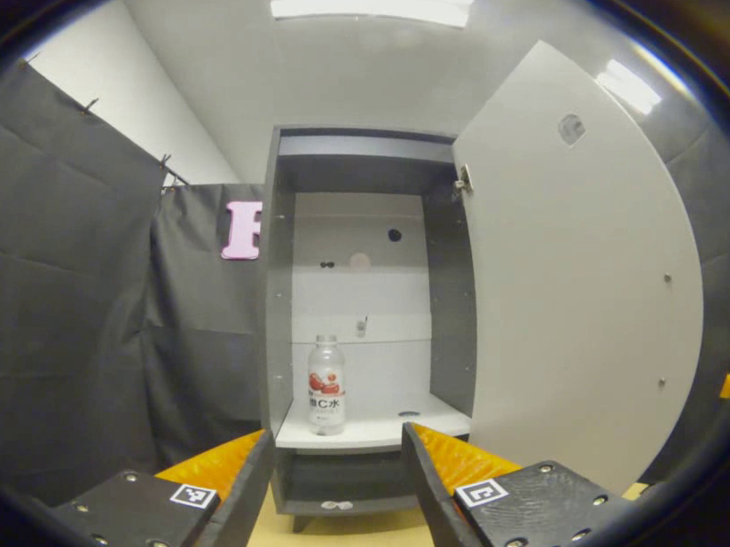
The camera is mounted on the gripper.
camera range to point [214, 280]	108.8 centimetres.
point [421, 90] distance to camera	187.1 centimetres.
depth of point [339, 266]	73.9 centimetres.
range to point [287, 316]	61.8 centimetres.
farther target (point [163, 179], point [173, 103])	Point [173, 103].
